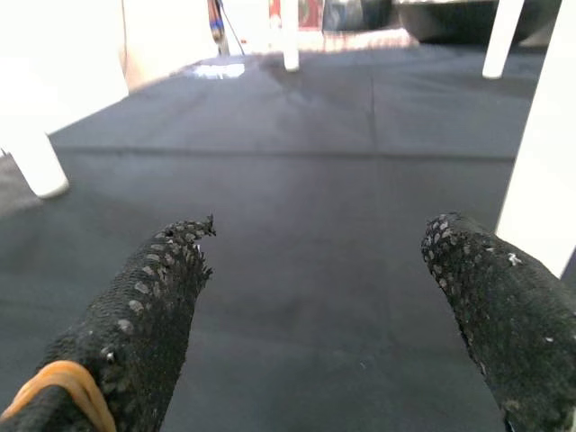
the point at (117,197) z distance from camera ... 30.2 cm.
the point at (177,214) distance to camera ... 28.3 cm.
closer: the point at (524,353) or the point at (391,337) ... The point at (524,353).
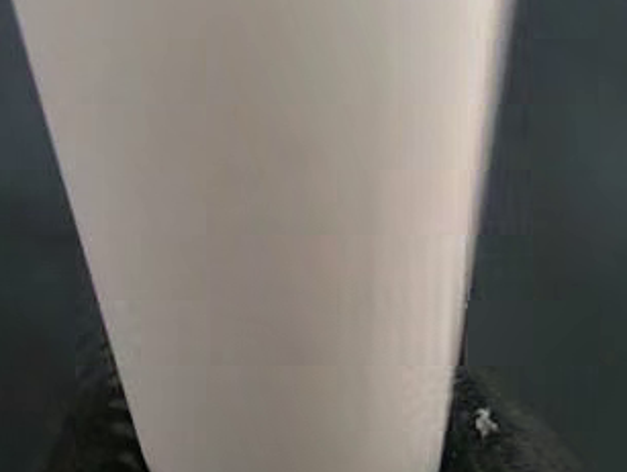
the point at (411,268) z distance from camera ... 5.8 cm.
the point at (384,421) distance to camera ... 6.2 cm.
